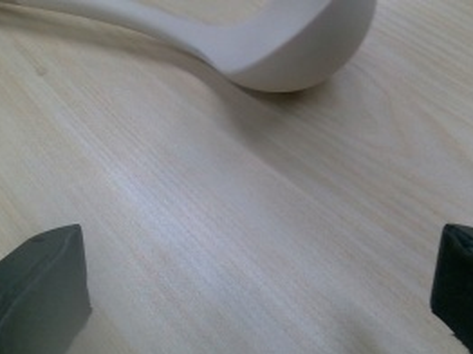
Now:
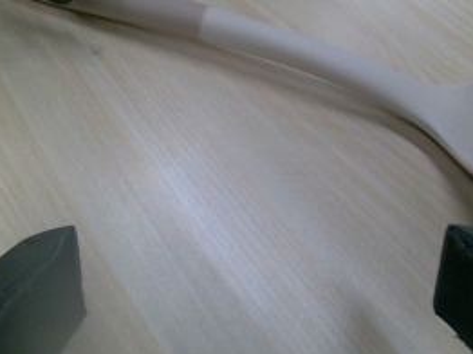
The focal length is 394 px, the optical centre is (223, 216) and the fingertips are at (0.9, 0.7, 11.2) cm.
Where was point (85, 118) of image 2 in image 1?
[34, 133]
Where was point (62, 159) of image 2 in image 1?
[15, 173]
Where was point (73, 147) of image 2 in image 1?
[24, 161]
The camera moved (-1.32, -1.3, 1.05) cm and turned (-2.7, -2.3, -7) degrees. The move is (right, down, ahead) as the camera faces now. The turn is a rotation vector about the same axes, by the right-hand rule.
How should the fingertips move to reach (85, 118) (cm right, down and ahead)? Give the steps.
Match in image 1: (34, 133)
Lens distortion: small
Corrected for the turn = (34, 133) rotated by (2.7, 2.3, 7) degrees = (63, 94)
Disparity in y = 94 - 118 = -24 px
Pixels from centre = 94 - 216 = -122 px
Depth = (focal length · move down - pixels from centre · move ahead) / disparity = (394 · (-1.3) - (-122) · 1.05) / (-24) = (-512.2 - (-128.1)) / (-24) = -384.1 / (-24) = 16.0 cm
Right of the camera = (x - centre x) · depth / focal length = (85 - 223) · 16.0 / 394 = -5.6 cm
Down from the camera = (y - centre y) · depth / focal length = (118 - 216) · 16.0 / 394 = -4.0 cm
From the fingertips = (right, down, depth) - fingertips = (-5.6, -4.0, 16.0) - (0.9, 0.7, 11.2) = (-6.5, -4.7, 4.8) cm
Would the fingertips close on that exact spot? no
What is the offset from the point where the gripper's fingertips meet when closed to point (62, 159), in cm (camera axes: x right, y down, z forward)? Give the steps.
Match in image 1: (15, 173)
Lens distortion: small
Corrected for the turn = (15, 173) rotated by (2.7, 2.3, 7) degrees = (41, 131)
Disparity in y = 131 - 159 = -28 px
Pixels from centre = 131 - 216 = -85 px
Depth = (focal length · move down - pixels from centre · move ahead) / disparity = (394 · (-1.3) - (-85) · 1.05) / (-28) = (-512.2 - (-89.25)) / (-28) = -422.95 / (-28) = 15.1 cm
Right of the camera = (x - centre x) · depth / focal length = (62 - 223) · 15.1 / 394 = -6.2 cm
Down from the camera = (y - centre y) · depth / focal length = (159 - 216) · 15.1 / 394 = -2.2 cm
From the fingertips = (right, down, depth) - fingertips = (-6.2, -2.2, 15.1) - (0.9, 0.7, 11.2) = (-7.1, -2.9, 3.9) cm
Would the fingertips close on that exact spot? no
